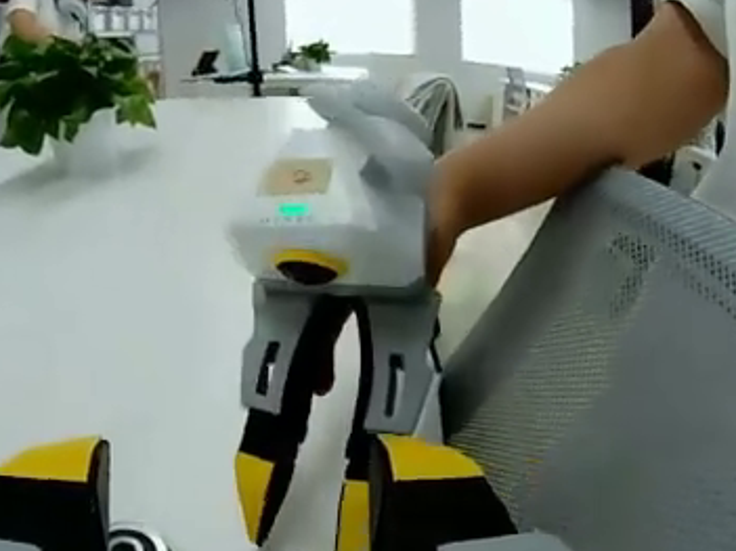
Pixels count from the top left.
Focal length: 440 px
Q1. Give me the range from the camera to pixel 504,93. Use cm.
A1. 475.9

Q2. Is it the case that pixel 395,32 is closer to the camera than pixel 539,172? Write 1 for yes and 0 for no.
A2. 0

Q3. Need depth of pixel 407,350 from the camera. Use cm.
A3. 18.9

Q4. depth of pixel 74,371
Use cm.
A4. 27.6

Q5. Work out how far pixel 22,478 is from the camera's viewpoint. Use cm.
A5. 6.6

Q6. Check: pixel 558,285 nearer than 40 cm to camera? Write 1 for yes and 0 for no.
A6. 1

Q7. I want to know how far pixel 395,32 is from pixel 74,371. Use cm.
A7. 541.7

